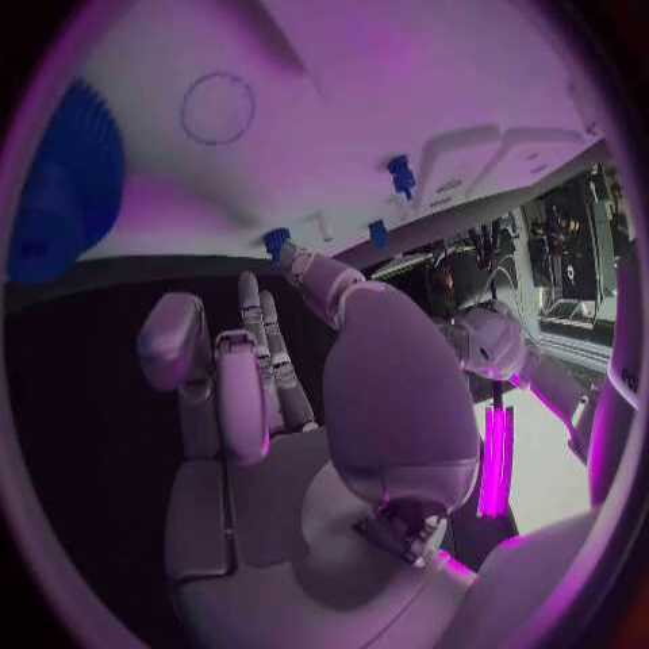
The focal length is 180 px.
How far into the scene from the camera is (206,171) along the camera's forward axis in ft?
0.19

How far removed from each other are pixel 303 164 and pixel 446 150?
0.296 feet

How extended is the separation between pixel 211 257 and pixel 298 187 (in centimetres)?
8.9

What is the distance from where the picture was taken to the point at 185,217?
7.6 cm

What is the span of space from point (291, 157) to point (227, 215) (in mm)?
49

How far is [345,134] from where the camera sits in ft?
0.22

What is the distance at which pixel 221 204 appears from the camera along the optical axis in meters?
0.08

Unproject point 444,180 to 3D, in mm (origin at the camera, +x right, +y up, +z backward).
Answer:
(103, 96, -112)

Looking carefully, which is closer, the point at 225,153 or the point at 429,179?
the point at 225,153

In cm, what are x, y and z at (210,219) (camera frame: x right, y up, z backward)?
(-6.5, 5.0, -9.0)

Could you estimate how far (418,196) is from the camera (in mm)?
143

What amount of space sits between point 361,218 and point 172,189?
6.65 inches

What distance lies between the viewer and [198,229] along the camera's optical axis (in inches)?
3.61

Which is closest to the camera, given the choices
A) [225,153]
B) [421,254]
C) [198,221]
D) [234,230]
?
[225,153]

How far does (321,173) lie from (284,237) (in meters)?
0.06

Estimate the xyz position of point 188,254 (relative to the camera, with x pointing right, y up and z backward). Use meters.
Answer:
(-0.098, 0.042, -0.113)

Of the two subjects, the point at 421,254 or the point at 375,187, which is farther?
the point at 421,254

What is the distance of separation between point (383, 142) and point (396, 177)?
2.5 centimetres

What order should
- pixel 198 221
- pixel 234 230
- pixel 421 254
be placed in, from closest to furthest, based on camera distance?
pixel 198 221
pixel 234 230
pixel 421 254

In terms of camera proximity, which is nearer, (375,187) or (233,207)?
(233,207)

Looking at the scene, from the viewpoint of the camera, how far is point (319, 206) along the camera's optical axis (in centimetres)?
12.9

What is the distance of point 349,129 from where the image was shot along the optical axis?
6.4 centimetres

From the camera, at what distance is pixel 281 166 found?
77 mm
